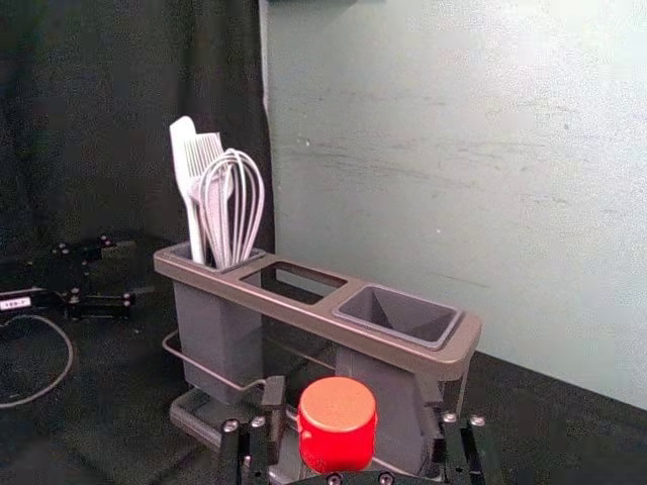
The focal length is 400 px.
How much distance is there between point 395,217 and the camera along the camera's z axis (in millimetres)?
817

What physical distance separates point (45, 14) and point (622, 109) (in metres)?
0.912

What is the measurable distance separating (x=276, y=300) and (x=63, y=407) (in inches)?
10.69

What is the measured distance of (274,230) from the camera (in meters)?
1.014

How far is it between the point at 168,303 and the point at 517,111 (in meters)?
0.612

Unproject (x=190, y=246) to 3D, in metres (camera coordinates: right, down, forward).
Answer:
(-0.109, 0.002, 0.328)

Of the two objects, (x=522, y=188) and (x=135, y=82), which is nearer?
(x=522, y=188)

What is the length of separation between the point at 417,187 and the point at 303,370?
0.459m

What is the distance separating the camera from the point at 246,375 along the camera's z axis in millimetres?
325

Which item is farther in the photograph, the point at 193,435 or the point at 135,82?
the point at 135,82

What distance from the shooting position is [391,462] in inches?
9.32

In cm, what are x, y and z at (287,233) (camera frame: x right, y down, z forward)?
(-8.7, -2.3, 100.0)

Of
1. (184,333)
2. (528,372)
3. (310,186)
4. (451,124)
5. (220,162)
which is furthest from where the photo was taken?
(310,186)

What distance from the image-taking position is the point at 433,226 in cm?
77.6

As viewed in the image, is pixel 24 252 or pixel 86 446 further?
pixel 24 252

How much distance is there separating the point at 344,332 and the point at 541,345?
0.645 m

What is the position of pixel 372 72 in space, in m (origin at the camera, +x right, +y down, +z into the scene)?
(0.096, -0.328, 0.760)

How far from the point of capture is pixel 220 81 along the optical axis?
2.793ft

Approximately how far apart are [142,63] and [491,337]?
861mm

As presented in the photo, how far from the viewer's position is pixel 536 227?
0.669m

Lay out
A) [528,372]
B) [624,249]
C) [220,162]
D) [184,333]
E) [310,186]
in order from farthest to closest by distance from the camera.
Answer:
[310,186], [624,249], [528,372], [184,333], [220,162]

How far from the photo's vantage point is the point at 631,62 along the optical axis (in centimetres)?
54.2

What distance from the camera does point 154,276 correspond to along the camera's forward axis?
639 millimetres
